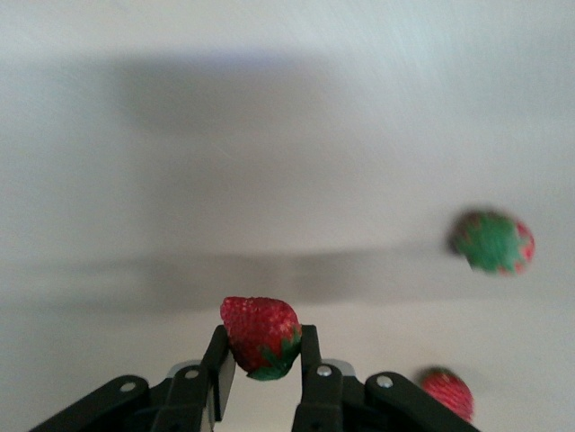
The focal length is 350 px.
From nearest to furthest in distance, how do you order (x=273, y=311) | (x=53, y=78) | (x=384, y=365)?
1. (x=273, y=311)
2. (x=53, y=78)
3. (x=384, y=365)

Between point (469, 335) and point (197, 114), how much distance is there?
207 mm

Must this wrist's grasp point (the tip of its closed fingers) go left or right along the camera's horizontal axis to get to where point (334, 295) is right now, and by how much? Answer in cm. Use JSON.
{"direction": "right", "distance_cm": 3.8}

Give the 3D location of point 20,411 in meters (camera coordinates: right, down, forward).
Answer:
(-0.196, 0.141, 0.252)

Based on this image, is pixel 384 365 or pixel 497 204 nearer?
pixel 497 204

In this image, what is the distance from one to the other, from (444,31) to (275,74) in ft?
0.255

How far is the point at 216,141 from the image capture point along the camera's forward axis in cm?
17.5

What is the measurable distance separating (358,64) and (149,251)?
5.87 inches

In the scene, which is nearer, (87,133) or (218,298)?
(87,133)

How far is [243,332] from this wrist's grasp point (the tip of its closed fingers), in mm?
28

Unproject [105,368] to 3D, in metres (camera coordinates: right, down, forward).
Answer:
(-0.126, 0.103, 0.235)

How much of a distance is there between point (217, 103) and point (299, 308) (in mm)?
125

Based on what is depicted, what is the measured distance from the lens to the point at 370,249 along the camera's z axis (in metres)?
0.196

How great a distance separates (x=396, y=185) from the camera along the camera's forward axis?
181mm

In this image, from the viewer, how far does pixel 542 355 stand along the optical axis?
0.732 feet

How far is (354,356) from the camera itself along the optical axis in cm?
22.6

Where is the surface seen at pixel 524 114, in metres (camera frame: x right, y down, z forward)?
(0.113, -0.049, 0.166)

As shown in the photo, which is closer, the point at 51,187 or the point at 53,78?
the point at 53,78

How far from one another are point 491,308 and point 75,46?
26.4cm

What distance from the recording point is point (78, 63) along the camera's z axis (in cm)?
16.2

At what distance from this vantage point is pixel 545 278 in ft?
0.660

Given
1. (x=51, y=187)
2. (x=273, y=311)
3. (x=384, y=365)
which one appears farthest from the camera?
(x=384, y=365)

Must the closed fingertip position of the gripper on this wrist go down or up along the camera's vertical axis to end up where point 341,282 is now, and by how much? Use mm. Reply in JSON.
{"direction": "up", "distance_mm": 22}

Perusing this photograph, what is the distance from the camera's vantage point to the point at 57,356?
0.232m

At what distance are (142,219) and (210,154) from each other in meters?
0.055

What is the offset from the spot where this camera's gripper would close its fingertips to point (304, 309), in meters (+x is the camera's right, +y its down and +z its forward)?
(0.020, -0.004, 0.048)

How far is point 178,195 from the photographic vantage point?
18.6cm
